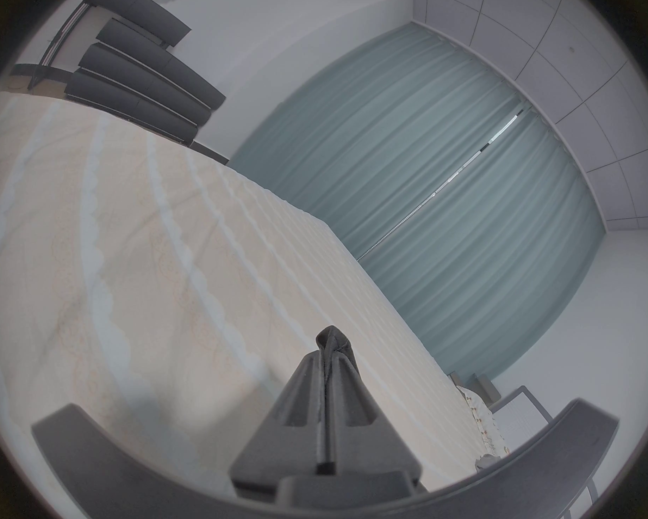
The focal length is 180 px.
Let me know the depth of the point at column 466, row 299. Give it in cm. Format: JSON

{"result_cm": 114}

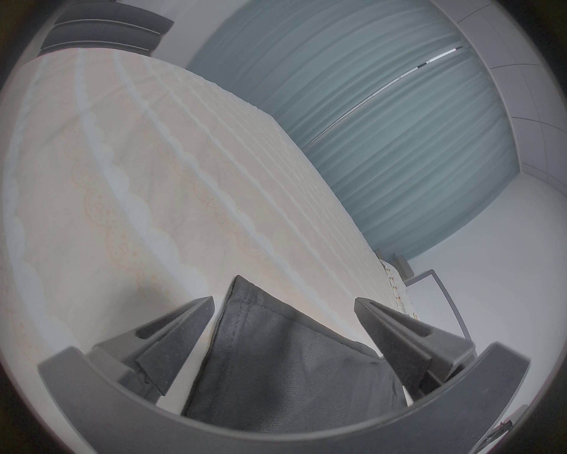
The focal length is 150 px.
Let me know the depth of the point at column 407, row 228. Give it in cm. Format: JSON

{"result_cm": 130}

